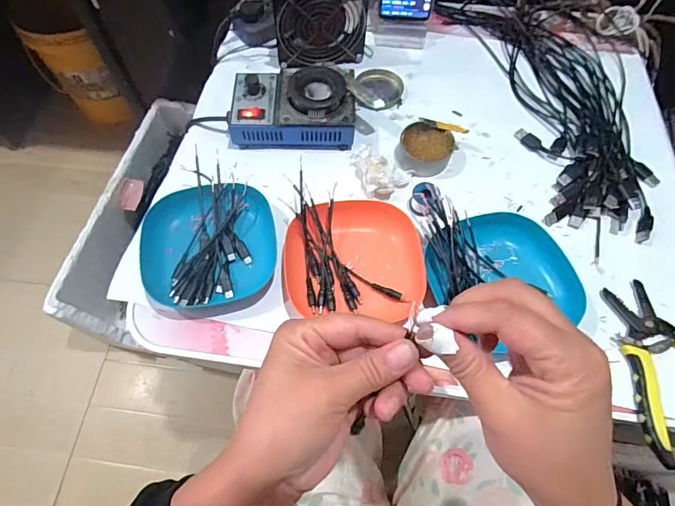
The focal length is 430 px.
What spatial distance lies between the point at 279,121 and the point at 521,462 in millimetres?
414

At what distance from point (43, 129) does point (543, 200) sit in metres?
1.349

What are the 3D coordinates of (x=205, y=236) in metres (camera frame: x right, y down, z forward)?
(-0.144, -0.018, 0.455)

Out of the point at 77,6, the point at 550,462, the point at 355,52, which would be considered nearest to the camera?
the point at 550,462

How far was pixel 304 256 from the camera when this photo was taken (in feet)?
1.483

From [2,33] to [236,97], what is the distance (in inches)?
34.12

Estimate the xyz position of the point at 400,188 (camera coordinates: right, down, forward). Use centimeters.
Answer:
(7.4, -7.7, 51.1)

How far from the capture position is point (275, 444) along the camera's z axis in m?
0.218

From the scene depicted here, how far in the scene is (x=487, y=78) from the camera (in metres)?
0.588

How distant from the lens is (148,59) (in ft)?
2.862

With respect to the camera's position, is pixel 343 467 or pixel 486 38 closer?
pixel 343 467

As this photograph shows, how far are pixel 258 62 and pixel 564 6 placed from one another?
443 mm

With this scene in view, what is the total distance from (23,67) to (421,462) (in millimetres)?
1292

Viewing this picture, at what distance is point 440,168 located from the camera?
519mm

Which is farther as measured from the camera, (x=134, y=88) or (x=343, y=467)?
(x=134, y=88)

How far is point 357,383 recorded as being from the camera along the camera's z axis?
9.23 inches

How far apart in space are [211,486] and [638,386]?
1.269 ft

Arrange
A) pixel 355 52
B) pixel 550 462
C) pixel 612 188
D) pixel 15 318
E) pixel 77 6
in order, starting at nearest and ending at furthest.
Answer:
pixel 550 462
pixel 612 188
pixel 355 52
pixel 77 6
pixel 15 318

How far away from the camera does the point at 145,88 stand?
0.950 m

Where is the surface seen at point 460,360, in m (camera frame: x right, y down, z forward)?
(0.064, 0.056, 0.226)

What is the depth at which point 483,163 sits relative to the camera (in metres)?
0.530

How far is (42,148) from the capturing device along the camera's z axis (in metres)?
1.216

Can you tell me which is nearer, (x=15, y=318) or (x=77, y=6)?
(x=77, y=6)
